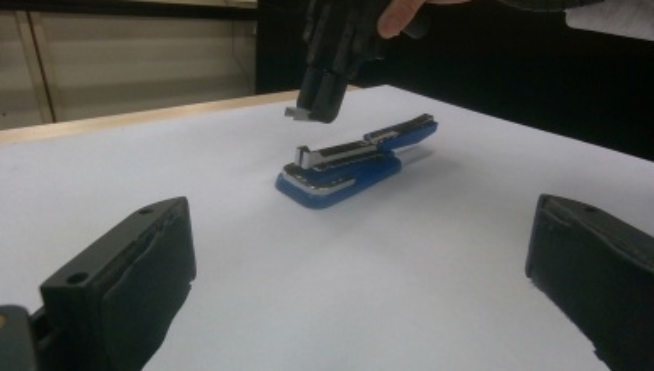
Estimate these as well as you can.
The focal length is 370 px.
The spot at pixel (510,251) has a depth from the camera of twenty-eight centimetres.
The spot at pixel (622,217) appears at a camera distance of thirty-six centimetres.
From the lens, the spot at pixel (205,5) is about one hundred thirty-seven centimetres away.
